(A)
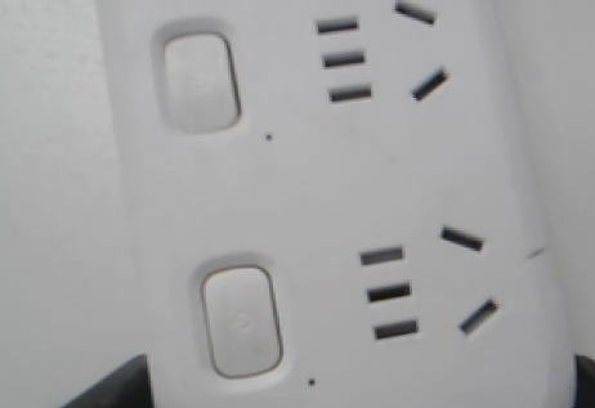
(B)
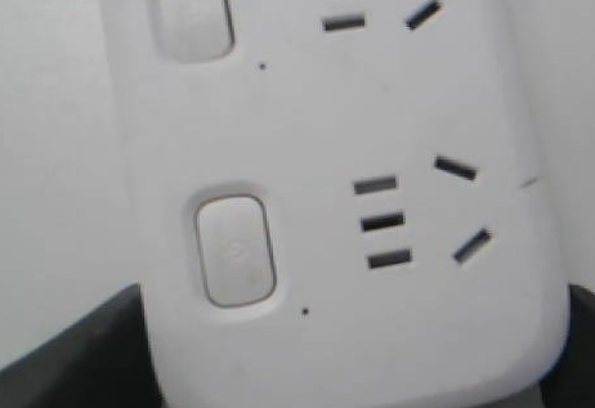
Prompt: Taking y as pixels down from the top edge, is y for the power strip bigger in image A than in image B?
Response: yes

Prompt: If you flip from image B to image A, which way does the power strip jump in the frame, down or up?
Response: down

